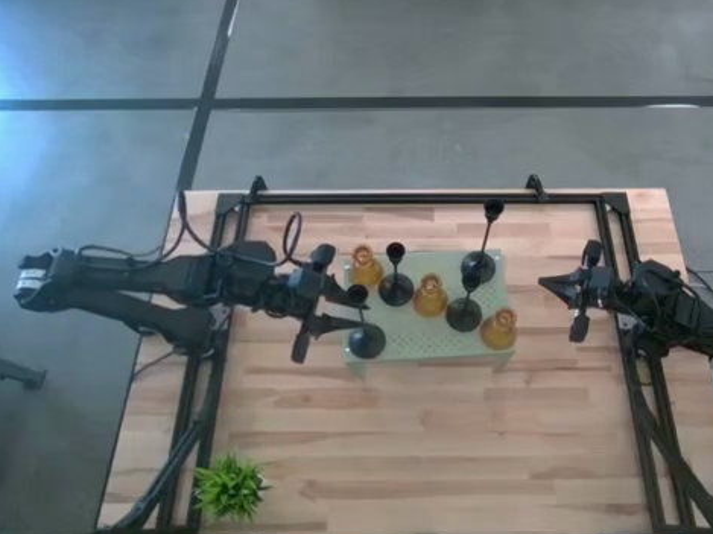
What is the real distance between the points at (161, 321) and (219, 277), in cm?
26.2
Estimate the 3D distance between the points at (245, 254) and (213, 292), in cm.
8.6
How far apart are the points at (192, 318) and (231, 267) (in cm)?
32.6
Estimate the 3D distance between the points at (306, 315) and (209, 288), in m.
0.144
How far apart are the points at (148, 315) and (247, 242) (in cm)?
32.7
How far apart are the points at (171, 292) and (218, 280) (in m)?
0.066
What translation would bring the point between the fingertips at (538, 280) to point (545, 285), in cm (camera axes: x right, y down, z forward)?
1.0, 0.8, -0.7
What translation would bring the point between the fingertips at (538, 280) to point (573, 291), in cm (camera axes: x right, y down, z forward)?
5.2, 1.8, -4.3
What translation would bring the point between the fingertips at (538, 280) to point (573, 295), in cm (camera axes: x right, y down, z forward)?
5.1, 2.6, -4.8
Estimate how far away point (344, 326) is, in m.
0.747
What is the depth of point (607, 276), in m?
0.826
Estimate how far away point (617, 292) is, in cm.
86.8
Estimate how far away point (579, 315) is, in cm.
86.1
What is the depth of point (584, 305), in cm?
88.0
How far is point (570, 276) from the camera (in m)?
0.903
